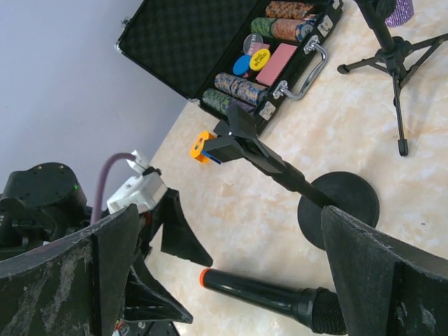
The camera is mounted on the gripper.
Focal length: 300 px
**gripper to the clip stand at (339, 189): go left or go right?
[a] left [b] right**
[b]

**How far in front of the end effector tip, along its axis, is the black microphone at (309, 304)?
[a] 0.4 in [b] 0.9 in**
[b]

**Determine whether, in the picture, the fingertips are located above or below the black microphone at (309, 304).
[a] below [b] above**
[b]

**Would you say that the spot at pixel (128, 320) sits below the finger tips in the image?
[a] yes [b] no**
[a]

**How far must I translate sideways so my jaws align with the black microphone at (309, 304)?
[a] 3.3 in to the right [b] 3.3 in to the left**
[a]

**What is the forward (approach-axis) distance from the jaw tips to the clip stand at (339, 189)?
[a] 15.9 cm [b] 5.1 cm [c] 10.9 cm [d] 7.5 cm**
[a]

